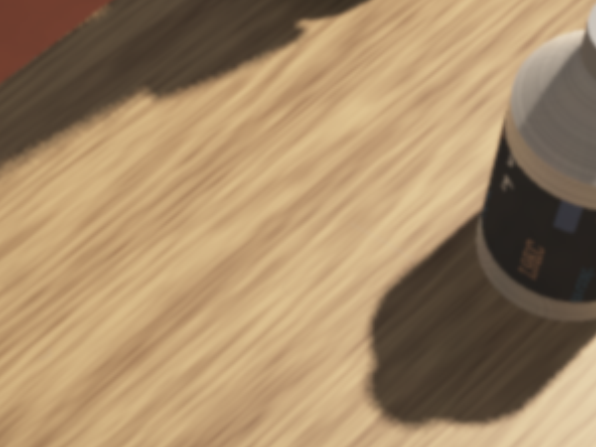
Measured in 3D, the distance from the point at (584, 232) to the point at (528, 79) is 5.5 cm.
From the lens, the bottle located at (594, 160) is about 46.0 cm away.
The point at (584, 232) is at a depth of 48.7 cm.
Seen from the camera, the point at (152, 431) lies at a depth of 51.6 cm.
